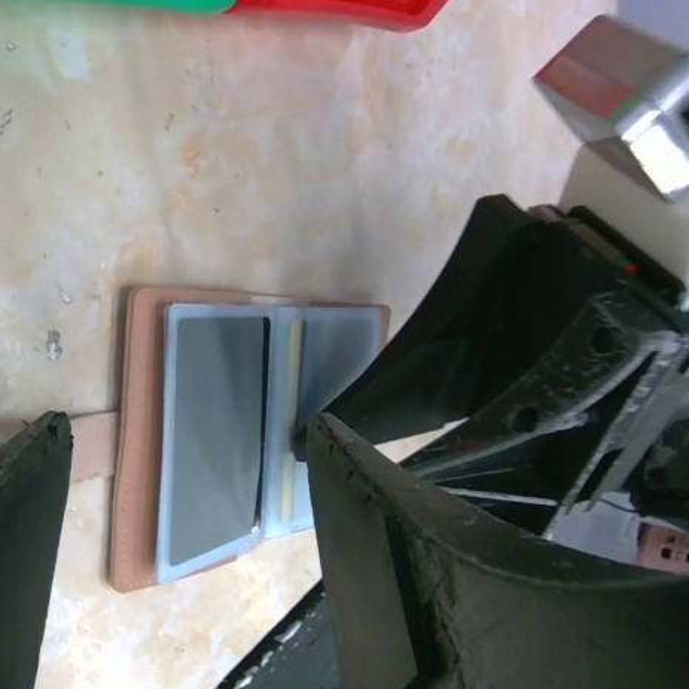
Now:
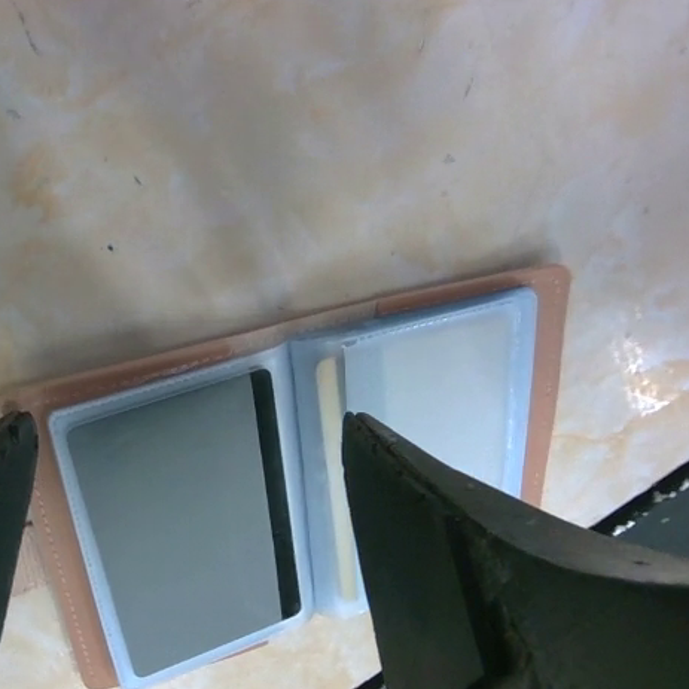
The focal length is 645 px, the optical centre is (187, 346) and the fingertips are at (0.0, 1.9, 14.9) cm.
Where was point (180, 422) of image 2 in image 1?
[229, 339]
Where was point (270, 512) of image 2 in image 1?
[258, 432]
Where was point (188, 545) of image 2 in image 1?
[218, 442]
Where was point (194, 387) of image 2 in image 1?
[241, 315]
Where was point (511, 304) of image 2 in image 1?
[374, 315]
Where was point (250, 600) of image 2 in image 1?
[242, 505]
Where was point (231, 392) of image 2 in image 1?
[253, 326]
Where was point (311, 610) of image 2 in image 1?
[262, 532]
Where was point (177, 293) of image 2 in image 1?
[239, 253]
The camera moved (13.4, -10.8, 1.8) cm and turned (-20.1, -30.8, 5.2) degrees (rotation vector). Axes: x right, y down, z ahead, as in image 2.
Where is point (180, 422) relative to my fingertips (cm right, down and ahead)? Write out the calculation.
Same point in image 1: (229, 339)
Lens distortion: small
Without the rotation = (229, 339) rotated by (20.1, 30.8, -5.2) degrees = (642, 42)
Parallax in x = 642 - 180 = 462 px
Pixels from centre = 642 - 187 = 455 px
Depth = (focal length * move right - pixels from centre * move ahead) / parallax = (645 * 13.4 - 455 * 1.8) / 462 = (8643 - 819) / 462 = 7824 / 462 = 16.9 cm
Right of the camera = (x - centre x) * depth / focal length = (180 - 187) * 16.9 / 645 = -0.2 cm
Down from the camera = (y - centre y) * depth / focal length = (422 - 346) * 16.9 / 645 = 2.0 cm
From the fingertips = (right, down, depth) - fingertips = (-0.2, 2.0, 16.9) - (0.0, 1.9, 14.9) = (-0.2, 0.1, 2.0) cm
Between the fingers? maybe
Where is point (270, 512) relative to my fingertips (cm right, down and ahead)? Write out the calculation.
Same point in image 1: (258, 432)
Lens distortion: small
Without the rotation = (258, 432) rotated by (20.1, 30.8, -5.2) degrees = (683, 161)
Parallax in x = 683 - 270 = 413 px
Pixels from centre = 683 - 187 = 496 px
Depth = (focal length * move right - pixels from centre * move ahead) / parallax = (645 * 13.4 - 496 * 1.8) / 413 = (8643 - 892.8) / 413 = 7750.2 / 413 = 18.8 cm
Right of the camera = (x - centre x) * depth / focal length = (270 - 187) * 18.8 / 645 = 2.4 cm
Down from the camera = (y - centre y) * depth / focal length = (512 - 346) * 18.8 / 645 = 4.8 cm
From the fingertips = (right, down, depth) - fingertips = (2.4, 4.8, 18.8) - (0.0, 1.9, 14.9) = (2.4, 2.9, 3.9) cm
Between the fingers? no
